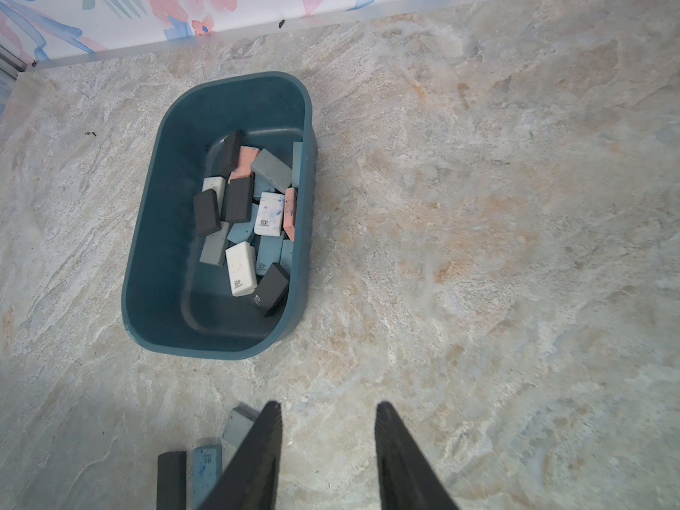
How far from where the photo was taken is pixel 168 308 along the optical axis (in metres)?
0.281

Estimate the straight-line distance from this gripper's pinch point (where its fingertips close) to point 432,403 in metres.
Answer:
0.171

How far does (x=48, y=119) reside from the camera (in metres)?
0.440

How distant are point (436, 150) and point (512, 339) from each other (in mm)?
174

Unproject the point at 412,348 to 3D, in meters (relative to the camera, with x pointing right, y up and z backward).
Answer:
(0.062, -0.075, -0.248)

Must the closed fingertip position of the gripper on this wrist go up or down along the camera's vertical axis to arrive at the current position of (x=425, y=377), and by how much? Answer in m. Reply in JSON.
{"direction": "down", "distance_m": 0.044}

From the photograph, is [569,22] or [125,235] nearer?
[569,22]

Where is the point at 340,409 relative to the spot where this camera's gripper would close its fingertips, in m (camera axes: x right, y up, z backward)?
(0.002, -0.074, -0.152)

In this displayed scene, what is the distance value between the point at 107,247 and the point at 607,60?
566 millimetres

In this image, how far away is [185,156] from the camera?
12.19 inches

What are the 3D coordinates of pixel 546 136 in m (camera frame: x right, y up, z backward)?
(0.189, 0.101, -0.269)

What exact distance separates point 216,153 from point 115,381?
260 millimetres

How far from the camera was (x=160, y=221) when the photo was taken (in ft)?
0.917

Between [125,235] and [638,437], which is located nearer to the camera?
[638,437]

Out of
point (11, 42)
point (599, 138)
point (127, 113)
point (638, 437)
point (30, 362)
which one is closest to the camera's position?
point (638, 437)

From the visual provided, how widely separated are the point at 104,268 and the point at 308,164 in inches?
11.52

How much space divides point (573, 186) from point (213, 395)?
1.221ft

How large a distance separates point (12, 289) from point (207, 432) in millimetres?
348

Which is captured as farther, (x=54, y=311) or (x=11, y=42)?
(x=11, y=42)

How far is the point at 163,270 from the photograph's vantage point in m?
0.280

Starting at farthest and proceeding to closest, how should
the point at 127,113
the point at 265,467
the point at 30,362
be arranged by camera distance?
the point at 127,113 > the point at 30,362 > the point at 265,467

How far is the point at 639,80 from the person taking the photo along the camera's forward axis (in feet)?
0.866

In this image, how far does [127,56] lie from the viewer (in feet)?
1.480

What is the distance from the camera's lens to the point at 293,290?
21.3cm

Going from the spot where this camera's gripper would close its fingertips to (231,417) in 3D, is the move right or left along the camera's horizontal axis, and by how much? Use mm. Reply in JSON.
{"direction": "left", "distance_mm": 96}

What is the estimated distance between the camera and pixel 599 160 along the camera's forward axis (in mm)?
254

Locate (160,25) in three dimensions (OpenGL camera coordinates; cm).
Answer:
(-27.3, 32.6, -42.5)
